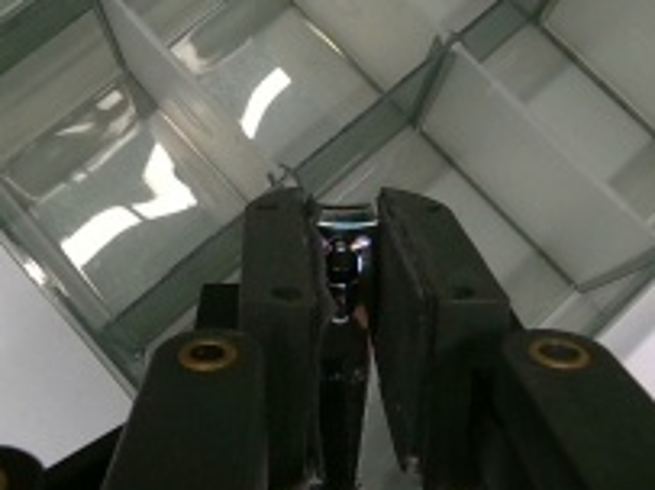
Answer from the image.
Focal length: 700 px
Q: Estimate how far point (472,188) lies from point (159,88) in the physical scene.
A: 3.3 inches.
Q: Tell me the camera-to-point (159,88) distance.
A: 6.7 inches.
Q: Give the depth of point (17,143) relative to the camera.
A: 6.9 inches.
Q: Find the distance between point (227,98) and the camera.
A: 7.3 inches.
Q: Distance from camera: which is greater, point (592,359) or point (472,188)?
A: Point (472,188).
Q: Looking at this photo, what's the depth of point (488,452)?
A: 3.1 inches.
